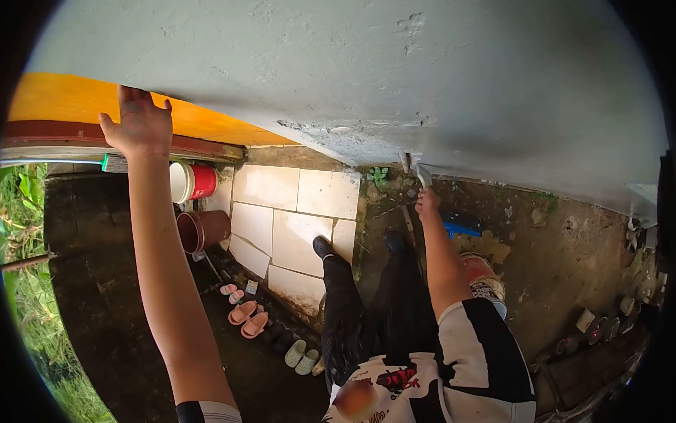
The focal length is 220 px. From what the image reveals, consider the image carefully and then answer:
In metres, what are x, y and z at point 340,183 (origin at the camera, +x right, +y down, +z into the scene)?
(0.014, -0.174, 1.400)

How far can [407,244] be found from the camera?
128.2 centimetres

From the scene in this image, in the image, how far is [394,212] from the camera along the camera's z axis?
132.6 centimetres

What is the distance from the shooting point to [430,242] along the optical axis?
1.729 feet

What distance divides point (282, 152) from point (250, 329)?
4.240ft

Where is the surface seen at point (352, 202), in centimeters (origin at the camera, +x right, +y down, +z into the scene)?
(8.9, -5.7, 139.6)

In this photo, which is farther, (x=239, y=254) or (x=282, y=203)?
(x=239, y=254)

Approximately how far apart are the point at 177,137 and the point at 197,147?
0.151m

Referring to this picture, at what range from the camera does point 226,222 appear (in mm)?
1642

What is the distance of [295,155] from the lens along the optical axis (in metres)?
1.459

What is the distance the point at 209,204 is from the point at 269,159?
756mm

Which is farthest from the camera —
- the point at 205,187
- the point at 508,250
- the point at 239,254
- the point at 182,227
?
the point at 239,254

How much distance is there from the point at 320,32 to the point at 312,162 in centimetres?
135.2

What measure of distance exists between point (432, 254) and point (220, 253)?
1.765 metres

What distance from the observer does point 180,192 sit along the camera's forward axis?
1.312 meters

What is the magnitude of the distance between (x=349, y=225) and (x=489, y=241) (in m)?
0.946

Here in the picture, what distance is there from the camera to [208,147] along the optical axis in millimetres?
1179

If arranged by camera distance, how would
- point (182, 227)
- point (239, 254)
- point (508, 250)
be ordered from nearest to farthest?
point (508, 250)
point (182, 227)
point (239, 254)

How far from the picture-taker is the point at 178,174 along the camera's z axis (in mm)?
1299

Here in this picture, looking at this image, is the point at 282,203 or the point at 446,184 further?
the point at 282,203

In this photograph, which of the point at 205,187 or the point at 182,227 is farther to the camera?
the point at 205,187

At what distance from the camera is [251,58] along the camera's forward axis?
5.76 inches

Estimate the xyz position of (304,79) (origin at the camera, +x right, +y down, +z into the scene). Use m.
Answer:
(-0.035, -0.137, 0.200)
